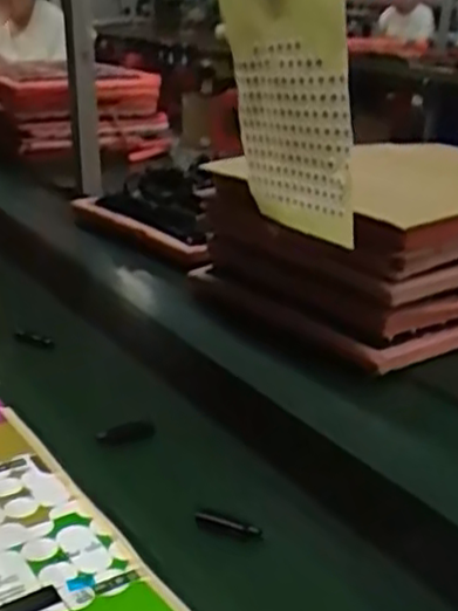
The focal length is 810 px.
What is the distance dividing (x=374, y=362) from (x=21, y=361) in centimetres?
41.7

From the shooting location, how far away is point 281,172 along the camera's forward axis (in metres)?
0.410

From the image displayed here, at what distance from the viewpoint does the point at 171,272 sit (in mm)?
1327

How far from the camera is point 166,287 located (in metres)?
1.358

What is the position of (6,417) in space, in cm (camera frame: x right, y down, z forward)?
(-21.7, 10.9, 79.4)

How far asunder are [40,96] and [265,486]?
4.702 feet

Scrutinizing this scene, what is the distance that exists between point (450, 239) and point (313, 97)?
57.9 cm

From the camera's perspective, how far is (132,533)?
0.650 metres

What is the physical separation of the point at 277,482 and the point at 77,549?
187mm

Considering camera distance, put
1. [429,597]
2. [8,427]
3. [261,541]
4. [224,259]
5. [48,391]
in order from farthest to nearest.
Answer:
[224,259], [48,391], [8,427], [261,541], [429,597]

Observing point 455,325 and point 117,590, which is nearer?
point 117,590

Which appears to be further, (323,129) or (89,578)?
(89,578)

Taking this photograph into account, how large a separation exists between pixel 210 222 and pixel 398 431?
0.408 metres

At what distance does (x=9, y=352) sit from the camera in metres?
0.987

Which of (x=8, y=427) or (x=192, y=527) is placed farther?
(x=8, y=427)

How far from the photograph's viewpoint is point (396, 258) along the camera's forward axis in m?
0.871

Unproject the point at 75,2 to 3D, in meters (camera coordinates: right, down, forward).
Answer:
(-0.271, -0.534, 1.509)

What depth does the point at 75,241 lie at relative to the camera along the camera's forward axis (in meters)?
1.331

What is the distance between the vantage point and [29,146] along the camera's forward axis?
1.912m

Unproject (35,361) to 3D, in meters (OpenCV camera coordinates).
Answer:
(-0.232, 0.067, 0.982)

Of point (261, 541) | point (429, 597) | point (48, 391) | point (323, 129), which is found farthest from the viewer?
point (48, 391)

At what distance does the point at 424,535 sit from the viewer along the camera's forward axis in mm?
596

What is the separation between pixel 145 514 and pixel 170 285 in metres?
0.724
